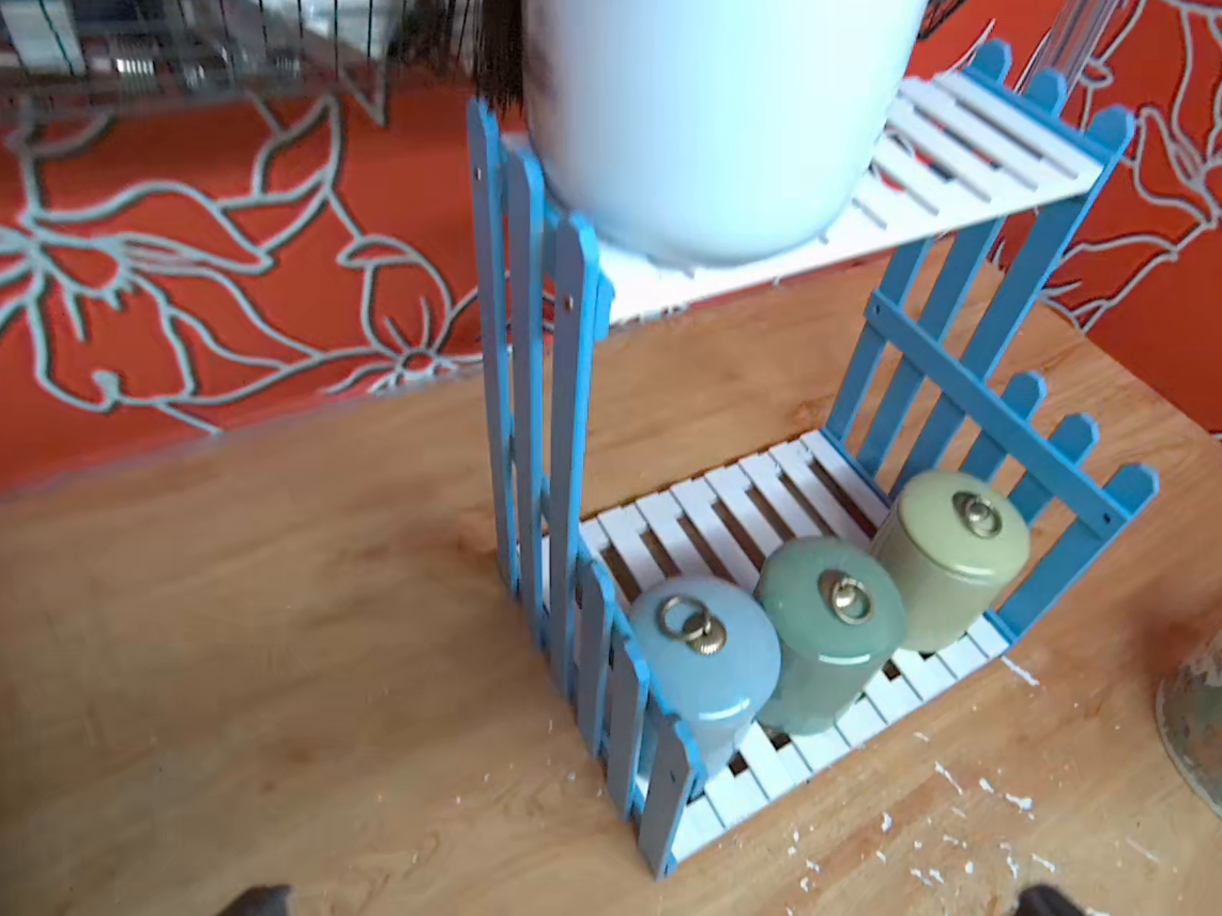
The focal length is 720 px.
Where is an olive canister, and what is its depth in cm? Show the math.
Pixel: (825, 588)
Opposite edges: (828, 537), (834, 721)
Span in the image = √((834 − 828)² + (721 − 537)²) = 184 px
True span ≈ 9.7 cm
Distance = focal length × true span ÷ span in the image = 720 × 9.7 ÷ 184 = 38.0 cm
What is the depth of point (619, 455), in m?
0.574
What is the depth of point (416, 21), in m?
0.296
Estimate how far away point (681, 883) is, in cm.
38.8
